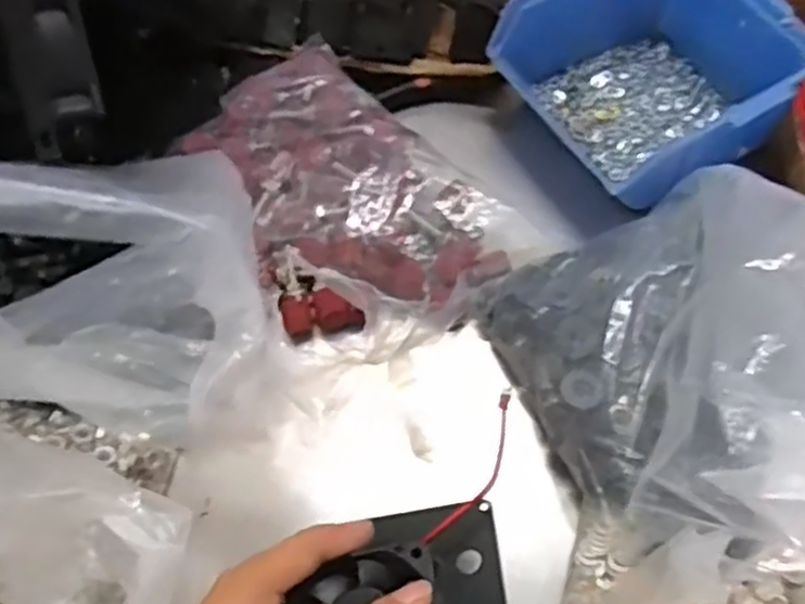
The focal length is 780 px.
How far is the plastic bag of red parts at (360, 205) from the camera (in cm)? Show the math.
Endpoints: (244, 80), (460, 326)
True size ≈ 17.1 cm
Apparent size = sqrt((460 - 244)^2 + (326 - 80)^2) = 327 px
Distance = focal length * true size / apparent size = 780 * 17.1 / 327 = 40.8 cm
